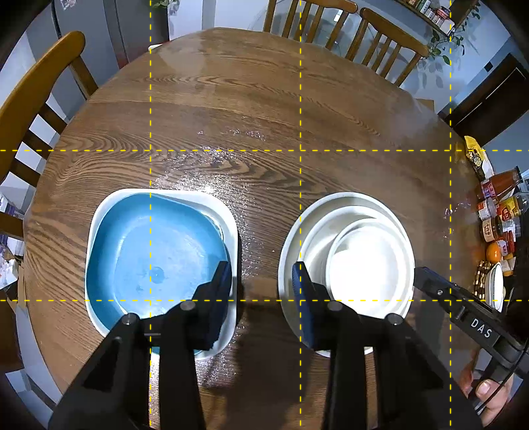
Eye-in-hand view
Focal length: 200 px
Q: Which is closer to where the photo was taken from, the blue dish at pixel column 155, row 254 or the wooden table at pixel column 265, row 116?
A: the blue dish
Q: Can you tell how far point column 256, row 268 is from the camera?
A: 18 cm
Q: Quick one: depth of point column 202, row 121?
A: 22 cm
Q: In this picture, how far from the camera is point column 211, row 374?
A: 14 cm
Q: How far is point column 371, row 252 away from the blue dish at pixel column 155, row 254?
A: 19 cm
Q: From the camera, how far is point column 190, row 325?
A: 7 cm
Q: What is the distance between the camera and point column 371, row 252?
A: 15 cm
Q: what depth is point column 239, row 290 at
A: 17 cm
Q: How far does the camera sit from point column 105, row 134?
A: 19 cm
